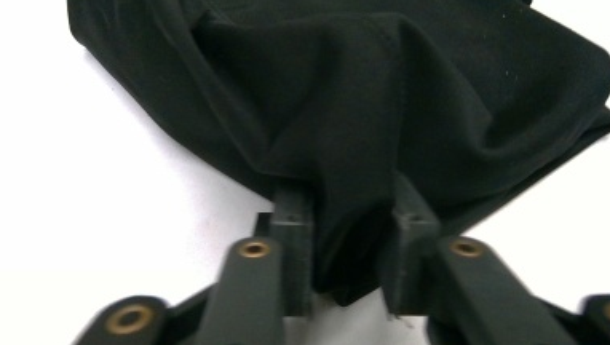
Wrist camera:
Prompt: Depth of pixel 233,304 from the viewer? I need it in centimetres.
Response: 5.2

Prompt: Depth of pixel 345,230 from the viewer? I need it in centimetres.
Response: 7.4

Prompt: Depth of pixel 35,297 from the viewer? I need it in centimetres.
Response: 9.3

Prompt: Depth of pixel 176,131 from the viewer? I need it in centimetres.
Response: 11.1

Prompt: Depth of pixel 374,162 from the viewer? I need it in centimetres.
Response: 7.0

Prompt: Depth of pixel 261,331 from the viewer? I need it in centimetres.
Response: 4.8

